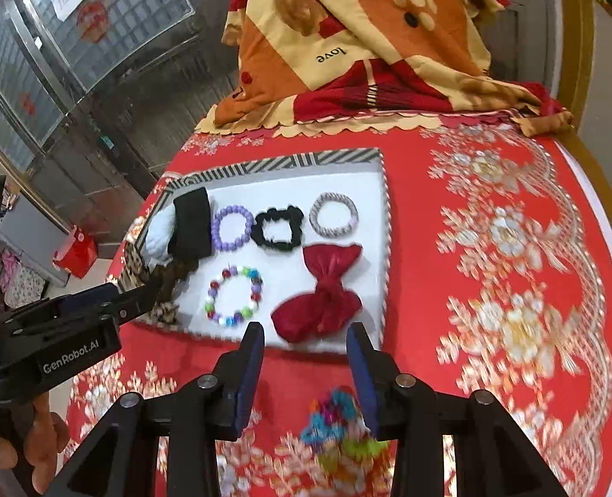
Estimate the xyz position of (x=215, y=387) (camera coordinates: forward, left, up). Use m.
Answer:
(0.072, 0.028, -0.043)

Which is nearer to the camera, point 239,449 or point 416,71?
point 239,449

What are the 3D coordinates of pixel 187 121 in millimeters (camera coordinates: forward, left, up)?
(822, 424, 468)

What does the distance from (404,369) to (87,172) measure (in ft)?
5.423

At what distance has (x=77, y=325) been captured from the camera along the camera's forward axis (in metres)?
0.086

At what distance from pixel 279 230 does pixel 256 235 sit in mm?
27

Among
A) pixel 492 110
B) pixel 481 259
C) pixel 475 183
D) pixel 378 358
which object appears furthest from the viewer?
pixel 492 110

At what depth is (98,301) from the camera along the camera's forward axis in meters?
0.164

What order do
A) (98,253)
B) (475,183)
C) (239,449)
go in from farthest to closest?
(98,253), (475,183), (239,449)

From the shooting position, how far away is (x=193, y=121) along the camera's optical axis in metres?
0.823

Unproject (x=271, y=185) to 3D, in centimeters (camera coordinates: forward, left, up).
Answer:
(35.6, 4.6, 8.7)

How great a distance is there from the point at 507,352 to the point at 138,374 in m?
0.393

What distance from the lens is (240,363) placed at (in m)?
0.089

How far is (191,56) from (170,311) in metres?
0.760

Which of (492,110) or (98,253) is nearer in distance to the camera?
(492,110)

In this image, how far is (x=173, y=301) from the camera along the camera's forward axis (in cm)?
29.3

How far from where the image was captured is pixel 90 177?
43.54 inches

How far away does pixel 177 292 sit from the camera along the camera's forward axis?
0.299 m

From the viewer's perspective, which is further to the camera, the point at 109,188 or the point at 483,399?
the point at 109,188

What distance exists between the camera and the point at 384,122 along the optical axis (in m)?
0.380

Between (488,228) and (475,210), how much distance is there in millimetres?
28

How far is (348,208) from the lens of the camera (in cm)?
29.8

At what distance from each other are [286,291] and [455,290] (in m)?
0.164
